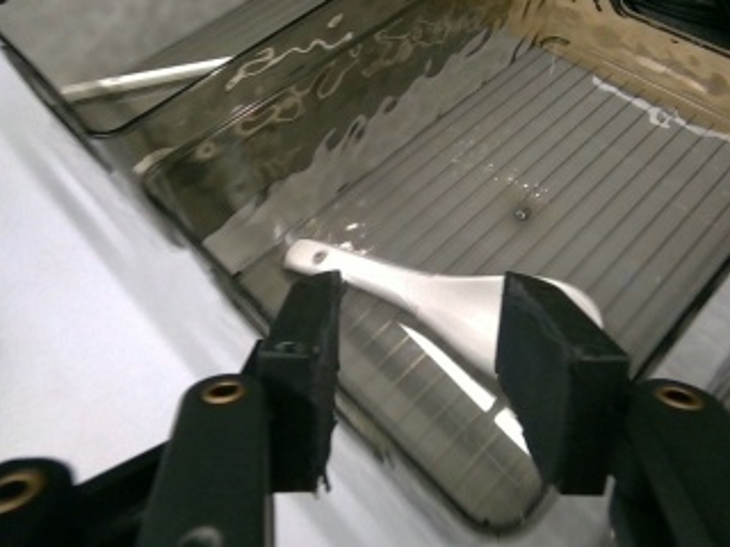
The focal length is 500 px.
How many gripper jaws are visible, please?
Two

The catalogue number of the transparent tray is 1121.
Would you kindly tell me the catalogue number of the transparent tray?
The catalogue number of the transparent tray is 1121.

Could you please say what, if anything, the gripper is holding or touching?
The gripper's jaws are open on either side of a white spoon, but it doesn't appear to be firmly gripping it.

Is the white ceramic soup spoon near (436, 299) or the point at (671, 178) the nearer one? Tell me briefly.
The white ceramic soup spoon near (436, 299) is the nearer one.

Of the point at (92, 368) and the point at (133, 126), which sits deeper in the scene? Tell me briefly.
Looks like the point at (92, 368).

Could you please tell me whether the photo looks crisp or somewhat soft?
Somewhat soft

